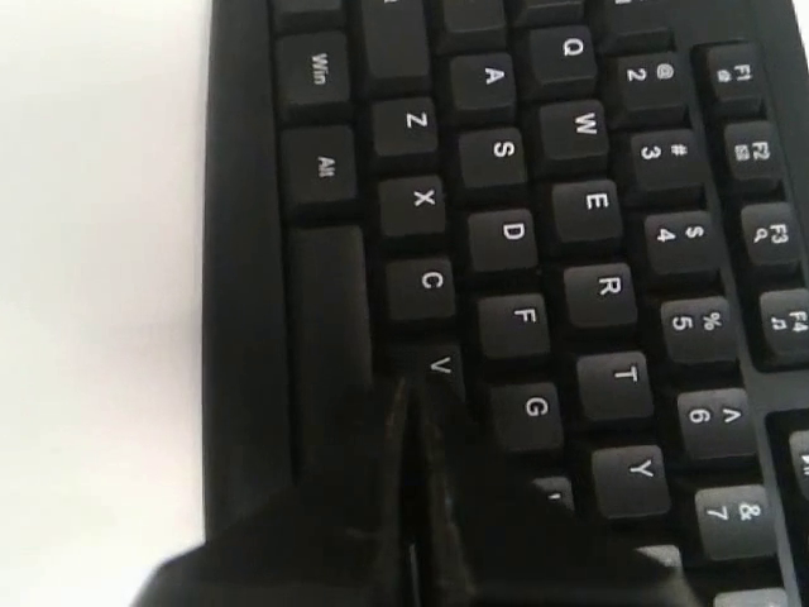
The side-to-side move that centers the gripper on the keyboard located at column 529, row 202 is 2.7 centimeters right.
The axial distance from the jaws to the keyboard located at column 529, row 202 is 3.5 centimeters.
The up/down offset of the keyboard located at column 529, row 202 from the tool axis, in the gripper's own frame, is 4.1 centimeters up.
